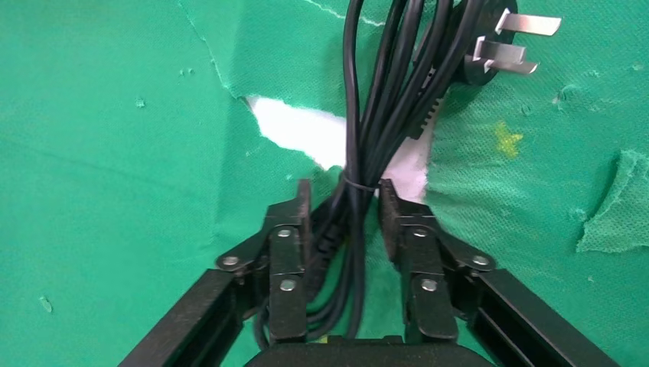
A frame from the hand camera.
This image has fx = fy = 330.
Quick one: depth of the pronged plug at [501, 46]? Use a full sentence. -> The pronged plug at [501, 46] has a depth from the camera of 128 mm.
Can you estimate how far the spot at pixel [232, 18] is from the pronged plug at [501, 46]? Use a full sentence. -> Measured point to point, the pronged plug at [501, 46] and the spot at pixel [232, 18] are 134 mm apart.
For this image, is the spot at pixel [392, 290] less than 250 mm away from the camera? Answer yes or no. -> yes
Tell me the distance from the camera to the spot at pixel [601, 21]. Use a full sentence. -> From the viewpoint of this photo, the spot at pixel [601, 21] is 141 mm away.
How much distance separates the camera from the spot at pixel [461, 151]? Use a full sentence. -> The estimated depth of the spot at pixel [461, 151] from the camera is 161 mm.
What depth does the camera see the spot at pixel [598, 102] at? Use a full sentence. -> The distance between the camera and the spot at pixel [598, 102] comes out to 145 mm.
